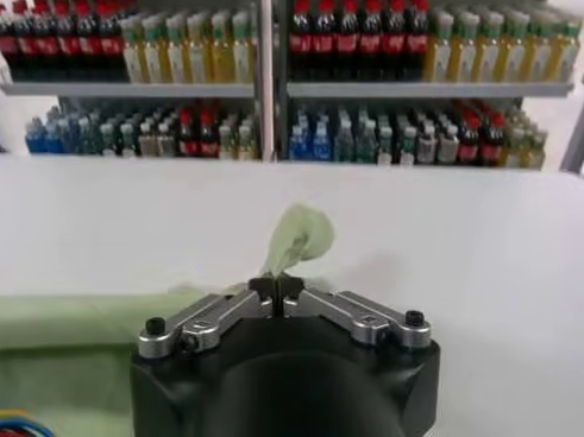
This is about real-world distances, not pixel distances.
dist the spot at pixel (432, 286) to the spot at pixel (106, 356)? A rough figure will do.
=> 26 cm
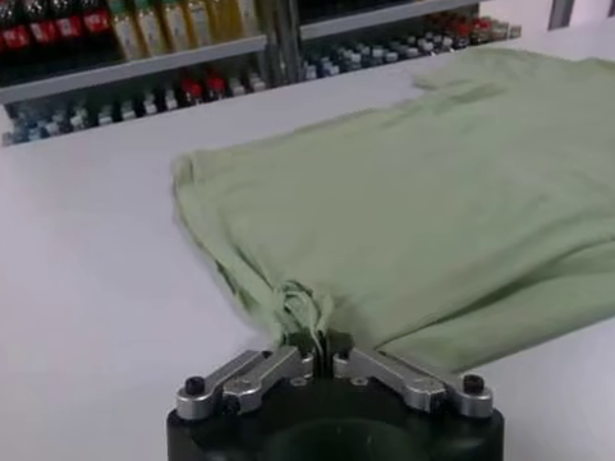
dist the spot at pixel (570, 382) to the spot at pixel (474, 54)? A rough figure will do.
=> 54 cm
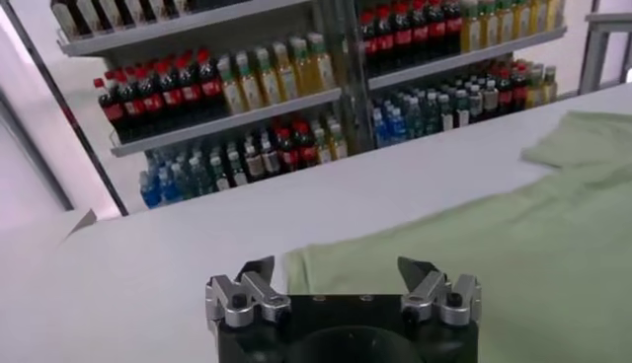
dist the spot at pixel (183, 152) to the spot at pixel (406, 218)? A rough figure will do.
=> 125 cm
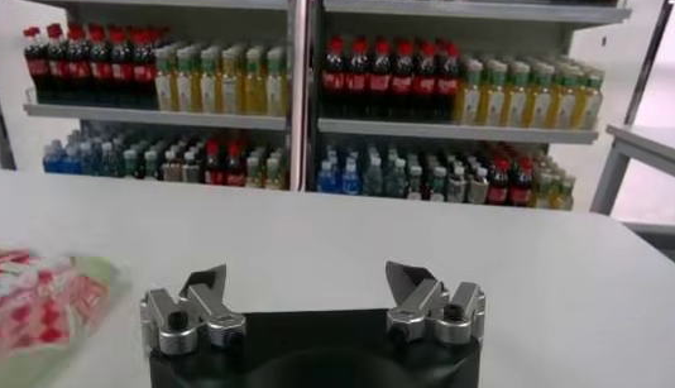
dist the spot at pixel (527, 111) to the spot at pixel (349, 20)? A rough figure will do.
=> 68 cm
